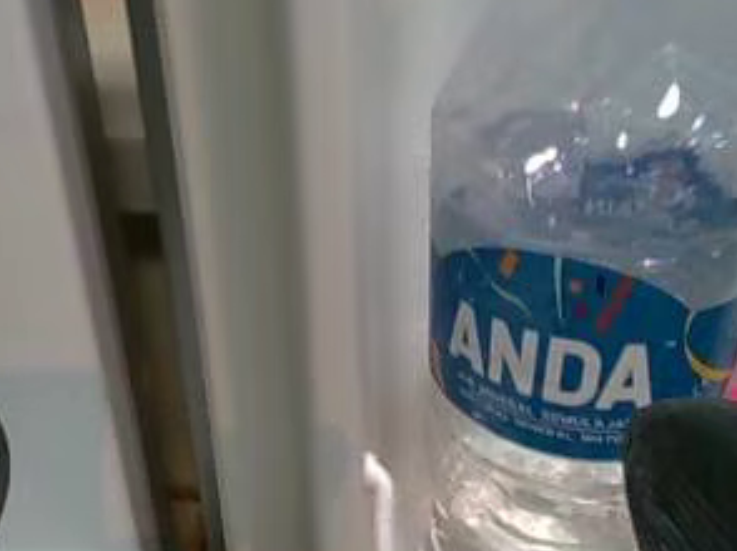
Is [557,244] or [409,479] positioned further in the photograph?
[409,479]

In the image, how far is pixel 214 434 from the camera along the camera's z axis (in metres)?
0.306

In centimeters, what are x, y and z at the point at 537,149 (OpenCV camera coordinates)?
(2.9, -2.2, 18.6)

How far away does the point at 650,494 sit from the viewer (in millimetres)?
101

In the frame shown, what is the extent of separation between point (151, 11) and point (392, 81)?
6.2 cm

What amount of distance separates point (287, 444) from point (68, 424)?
0.071m

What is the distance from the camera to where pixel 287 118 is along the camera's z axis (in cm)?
22.9

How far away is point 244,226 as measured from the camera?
0.272 meters

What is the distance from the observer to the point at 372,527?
246 millimetres

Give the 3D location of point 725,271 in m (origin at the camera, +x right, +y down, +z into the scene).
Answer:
(0.058, 0.000, 0.179)

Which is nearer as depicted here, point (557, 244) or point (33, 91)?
point (557, 244)

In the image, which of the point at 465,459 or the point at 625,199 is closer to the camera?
the point at 625,199

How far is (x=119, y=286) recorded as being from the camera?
29.2 cm

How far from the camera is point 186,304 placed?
28.4 centimetres

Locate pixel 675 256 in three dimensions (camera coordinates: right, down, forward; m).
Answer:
(0.049, -0.003, 0.176)

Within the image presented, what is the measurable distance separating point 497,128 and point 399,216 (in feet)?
0.199

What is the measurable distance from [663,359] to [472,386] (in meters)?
0.044

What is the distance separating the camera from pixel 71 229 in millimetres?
278

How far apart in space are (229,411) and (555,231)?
0.152 metres

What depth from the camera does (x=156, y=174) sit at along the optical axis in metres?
0.270

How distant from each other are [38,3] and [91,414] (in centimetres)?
13.0
